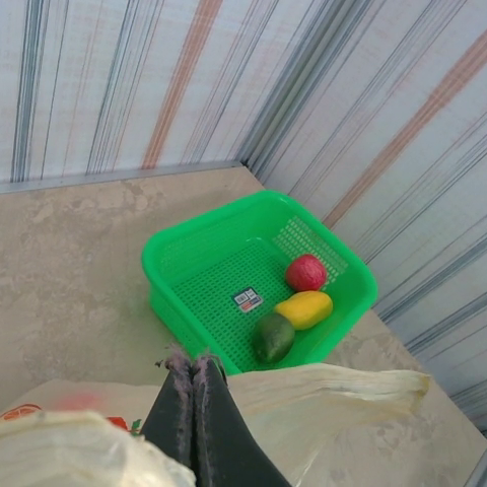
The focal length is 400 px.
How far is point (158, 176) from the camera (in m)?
0.805
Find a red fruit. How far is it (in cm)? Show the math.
Pixel: (304, 272)
Edge pixels: (293, 261), (320, 289)
Size in the image = sqrt((320 - 293)^2 + (289 - 261)^2) = 39 px
Real size ≈ 6.6 cm
Depth = focal length * real size / size in the image = 400 * 6.6 / 39 = 67.7 cm
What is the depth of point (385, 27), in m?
0.714
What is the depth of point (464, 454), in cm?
61.7
